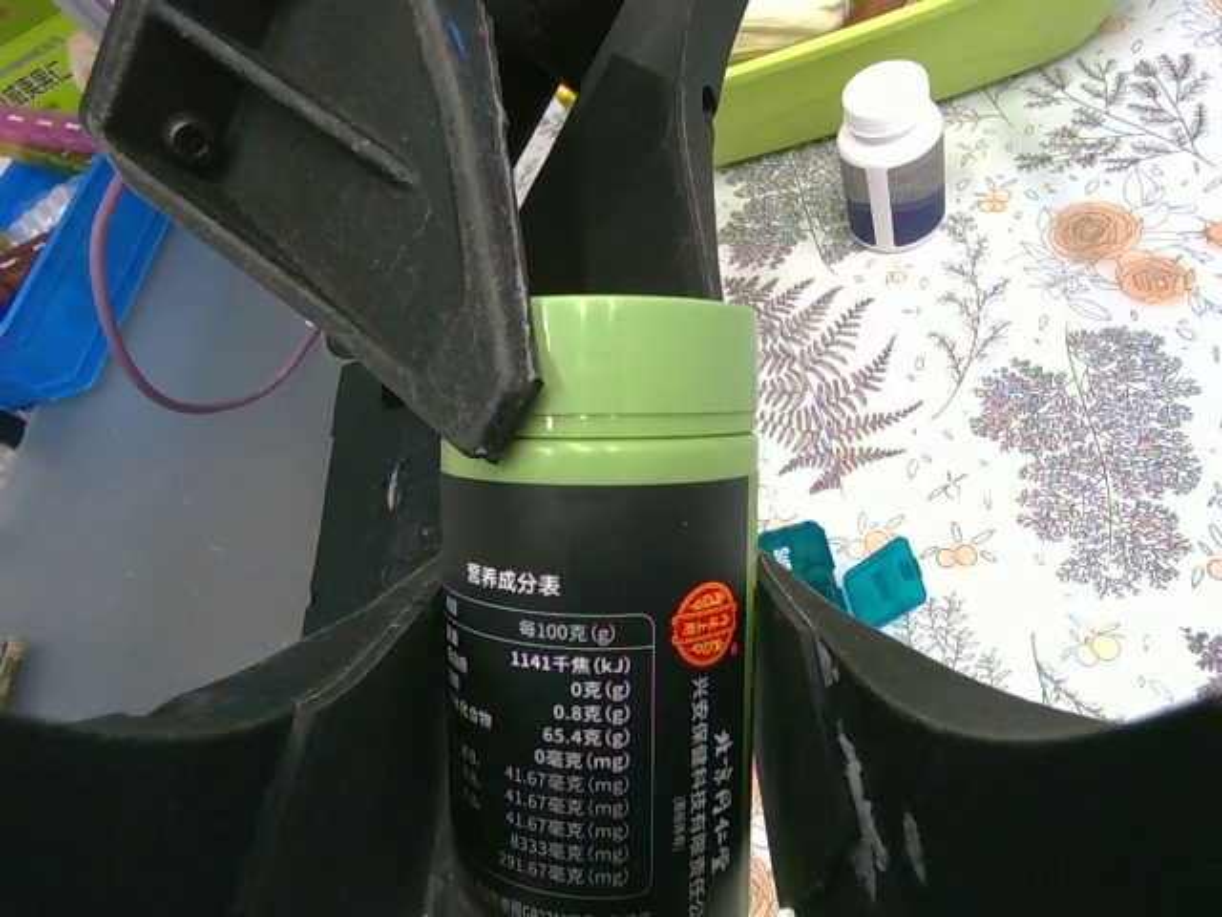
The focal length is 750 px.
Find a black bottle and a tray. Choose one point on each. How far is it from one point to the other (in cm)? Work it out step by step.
Black bottle: at (583, 516), depth ≈ 9.4 cm
Tray: at (1016, 54), depth ≈ 41.8 cm
Gap in the image plane ≈ 33.3 cm
Depth gap = 41.8 - 9.4 = 32.4 cm
Total distance = √(gap in the image plane² + depth gap²) = √(33.3² + 32.4²) = 46.5 cm
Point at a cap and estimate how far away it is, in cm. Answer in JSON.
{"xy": [640, 354], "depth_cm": 9.2}
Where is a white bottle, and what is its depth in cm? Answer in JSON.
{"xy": [892, 153], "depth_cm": 36.0}
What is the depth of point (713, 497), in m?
0.099
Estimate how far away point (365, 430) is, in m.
0.508
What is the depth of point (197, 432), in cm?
58.1
